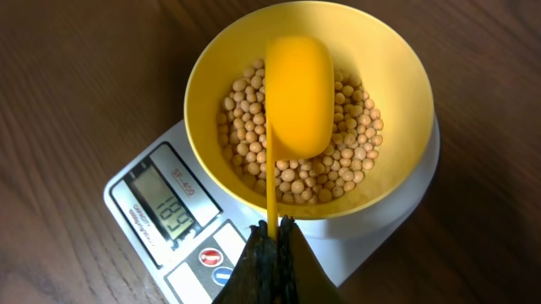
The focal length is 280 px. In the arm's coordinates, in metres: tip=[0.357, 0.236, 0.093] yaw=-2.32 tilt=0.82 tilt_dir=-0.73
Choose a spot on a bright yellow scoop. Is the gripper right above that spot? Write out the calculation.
Bright yellow scoop: pixel (299, 84)
Going straight down, the gripper lands at: (270, 256)
Gap right in the picture ≈ 0.014 m
Gap up in the picture ≈ 0.069 m
Picture right, in the arm's axes = (cos(yaw), sin(yaw)) = (cos(-2.32), sin(-2.32)) = (-0.681, -0.732)
Picture up, in the arm's axes = (-sin(yaw), cos(yaw)) = (0.732, -0.681)
Move = gap right · picture right + gap up · picture up = 0.014 · (-0.681, -0.732) + 0.069 · (0.732, -0.681) = (0.041, -0.057) m
New position = tip + move = (0.357, 0.236) + (0.041, -0.057) = (0.398, 0.179) m
Length of the move = √(0.041² + (-0.057)²) = 0.070 m
Lined up (within 0.02 m)? 0.070 ≥ 0.02, so no
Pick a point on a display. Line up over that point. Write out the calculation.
Display: pixel (175, 219)
Going straight down, the gripper lands at: (270, 256)
Gap right in the picture ≈ -0.063 m
Gap up in the picture ≈ 0.022 m
Picture right, in the arm's axes = (cos(yaw), sin(yaw)) = (cos(-2.32), sin(-2.32)) = (-0.681, -0.732)
Picture up, in the arm's axes = (-sin(yaw), cos(yaw)) = (0.732, -0.681)
Move = gap right · picture right + gap up · picture up = -0.063 · (-0.681, -0.732) + 0.022 · (0.732, -0.681) = (0.059, 0.031) m
New position = tip + move = (0.357, 0.236) + (0.059, 0.031) = (0.416, 0.267) m
Length of the move = √(0.059² + 0.031²) = 0.067 m
Lined up before the move (within 0.02 m)? 0.067 ≥ 0.02, so no
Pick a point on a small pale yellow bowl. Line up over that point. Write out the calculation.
Small pale yellow bowl: pixel (373, 53)
Going straight down, the gripper lands at: (270, 256)
Gap right in the picture ≈ 0.058 m
Gap up in the picture ≈ 0.105 m
Picture right, in the arm's axes = (cos(yaw), sin(yaw)) = (cos(-2.32), sin(-2.32)) = (-0.681, -0.732)
Picture up, in the arm's axes = (-sin(yaw), cos(yaw)) = (0.732, -0.681)
Move = gap right · picture right + gap up · picture up = 0.058 · (-0.681, -0.732) + 0.105 · (0.732, -0.681) = (0.037, -0.114) m
New position = tip + move = (0.357, 0.236) + (0.037, -0.114) = (0.394, 0.122) m
Length of the move = √(0.037² + (-0.114)²) = 0.120 m
Lined up before the move (within 0.02 m)? 0.120 ≥ 0.02, so no
